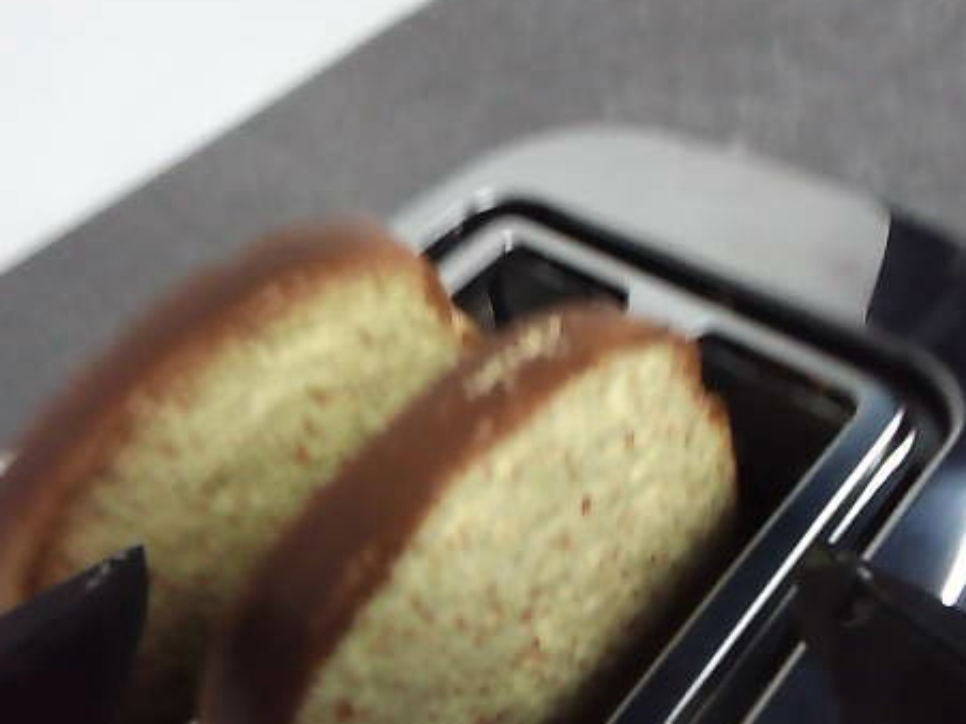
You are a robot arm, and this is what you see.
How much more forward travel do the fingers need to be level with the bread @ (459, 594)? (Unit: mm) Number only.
11
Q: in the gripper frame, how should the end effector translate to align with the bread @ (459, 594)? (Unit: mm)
3 left / 10 down
